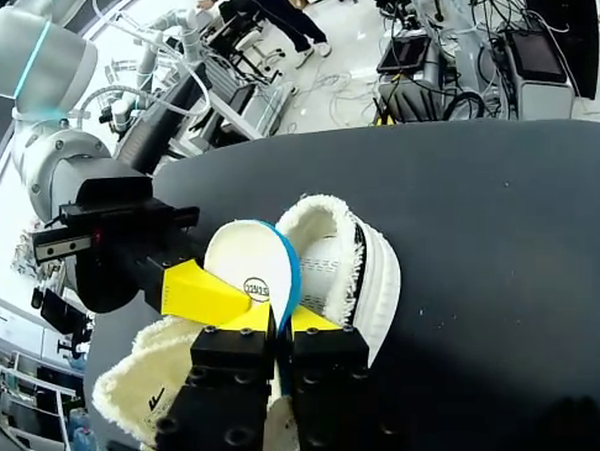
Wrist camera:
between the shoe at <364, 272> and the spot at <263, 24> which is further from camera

The spot at <263, 24>

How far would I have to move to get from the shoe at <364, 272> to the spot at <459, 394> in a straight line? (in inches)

3.4 inches

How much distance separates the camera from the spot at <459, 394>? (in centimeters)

9.3 centimeters

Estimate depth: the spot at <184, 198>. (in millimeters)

372 millimeters

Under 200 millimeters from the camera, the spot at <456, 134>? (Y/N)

Y

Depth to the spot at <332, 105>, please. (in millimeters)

1546 millimeters

